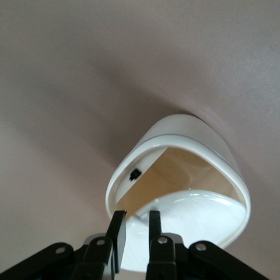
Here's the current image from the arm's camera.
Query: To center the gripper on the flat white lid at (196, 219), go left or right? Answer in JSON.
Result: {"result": "right"}
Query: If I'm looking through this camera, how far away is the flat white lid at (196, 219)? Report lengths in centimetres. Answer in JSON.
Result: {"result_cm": 21.4}
